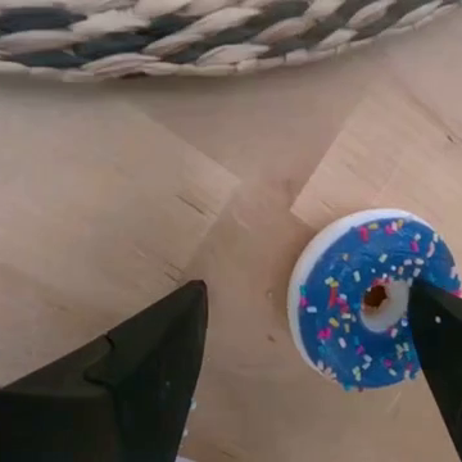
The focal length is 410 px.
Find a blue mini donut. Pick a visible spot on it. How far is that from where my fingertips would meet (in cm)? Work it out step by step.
Where the fingertips would meet: pixel (317, 298), depth ≈ 10.9 cm
Blue mini donut: pixel (379, 248), depth ≈ 10.5 cm
Ahead = object depth − fingertip depth = 10.5 − 10.9 = -0.4 cm
Right of the fingertips ≈ 1.5 cm
Down from the fingertips ≈ -1.3 cm
Total distance = √(ahead² + right² + down²) = √((-0.4)² + 1.5² + (-1.3)²) = 2.0 cm
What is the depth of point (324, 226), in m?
0.116
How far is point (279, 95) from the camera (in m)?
0.106
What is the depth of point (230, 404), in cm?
11.8
